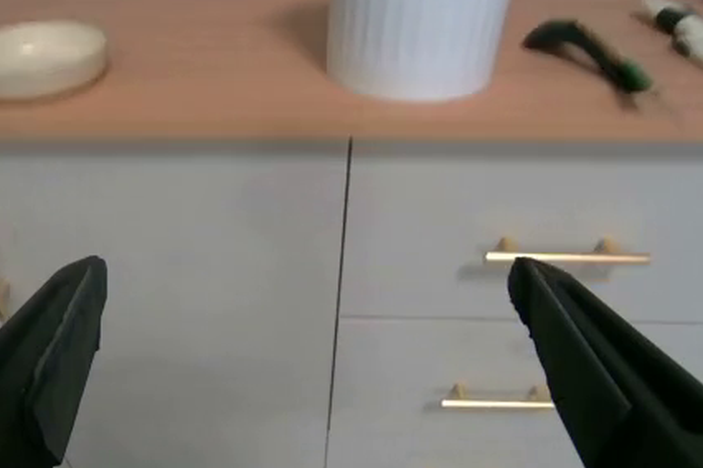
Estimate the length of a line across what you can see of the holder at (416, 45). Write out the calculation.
True size ≈ 13.3 cm
Edge pixels: (327, 45), (497, 45)
Size in pixels = 497 − 327 = 170 px
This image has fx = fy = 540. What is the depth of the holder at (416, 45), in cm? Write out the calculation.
Depth = focal length × true size ÷ size in pixels = 540 × 13.3 ÷ 170 = 42.2 cm
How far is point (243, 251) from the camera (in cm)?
52.9
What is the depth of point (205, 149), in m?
0.444
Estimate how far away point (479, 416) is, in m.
0.733
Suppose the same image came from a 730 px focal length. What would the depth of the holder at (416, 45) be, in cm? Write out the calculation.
Depth = focal length × true size ÷ size in pixels = 730 × 13.3 ÷ 170 = 57.1 cm
